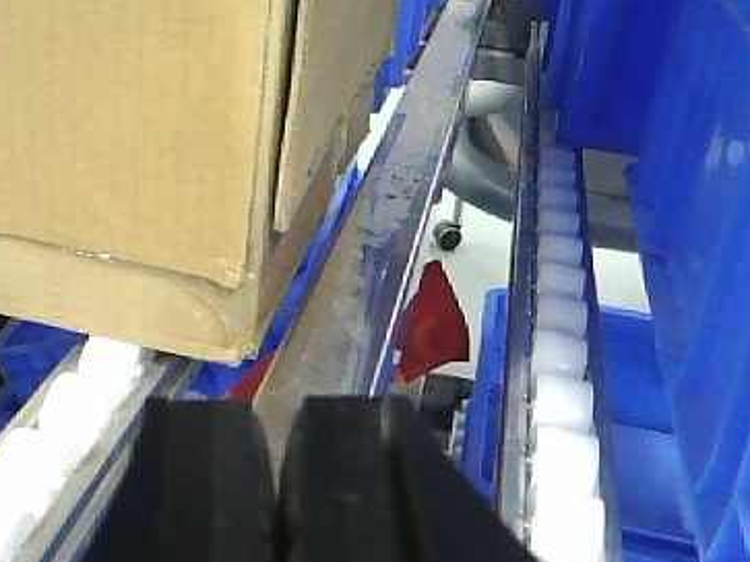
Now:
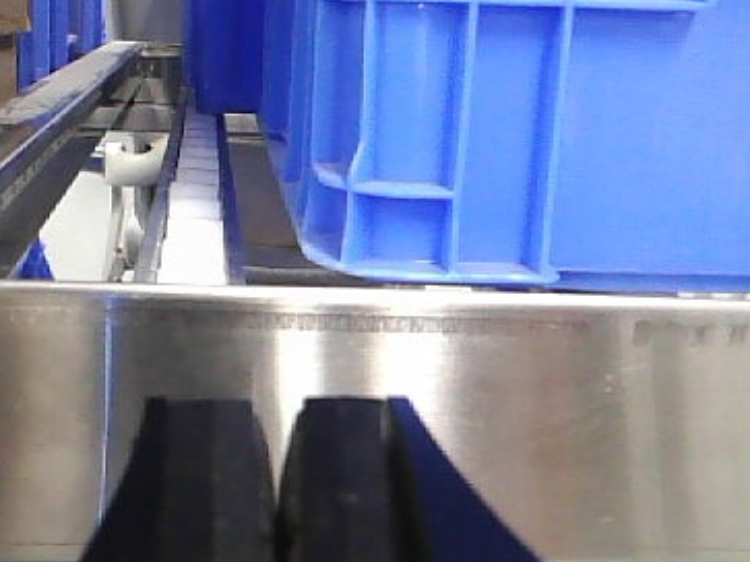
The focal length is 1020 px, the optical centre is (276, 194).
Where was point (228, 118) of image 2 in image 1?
[588, 161]
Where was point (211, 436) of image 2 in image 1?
on the gripper
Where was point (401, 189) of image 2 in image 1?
out of view
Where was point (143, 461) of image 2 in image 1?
on the gripper
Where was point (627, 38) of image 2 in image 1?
out of view
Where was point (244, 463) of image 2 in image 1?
on the gripper
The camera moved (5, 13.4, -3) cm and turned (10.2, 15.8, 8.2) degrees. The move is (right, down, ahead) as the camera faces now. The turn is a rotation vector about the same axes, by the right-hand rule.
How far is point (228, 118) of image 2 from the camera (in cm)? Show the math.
In image 1: (588, 161)
Lens distortion: small
With the camera's turn undone = (588, 161) rotated by (-10.2, -15.8, -8.2) degrees = (304, 319)
Parallax in y = 319 - 118 = 201 px
Pixels from centre = 319 - 194 = 125 px
Depth = (focal length * move down - pixels from centre * move ahead) / parallax = (1020 * 13.4 - 125 * (-3)) / 201 = (13668 - (-375)) / 201 = 14043 / 201 = 69.9 cm
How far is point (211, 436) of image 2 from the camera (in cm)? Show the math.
In image 1: it moves with the camera, so can't triangulate
Depth by eye: about 10.0 cm
